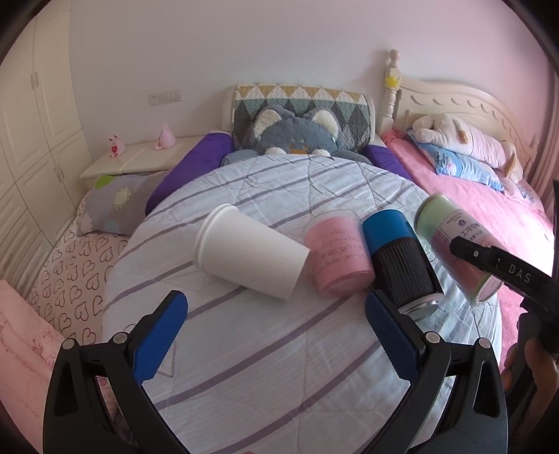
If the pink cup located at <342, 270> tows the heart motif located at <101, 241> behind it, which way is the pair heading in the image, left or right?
right

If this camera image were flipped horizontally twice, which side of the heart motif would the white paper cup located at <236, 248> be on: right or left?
right

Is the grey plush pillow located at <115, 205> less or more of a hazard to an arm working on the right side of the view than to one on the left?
less

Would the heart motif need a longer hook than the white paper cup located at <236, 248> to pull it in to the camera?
yes

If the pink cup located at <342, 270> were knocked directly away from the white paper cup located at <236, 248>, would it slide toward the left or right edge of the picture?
right

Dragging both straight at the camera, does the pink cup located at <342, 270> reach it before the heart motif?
yes

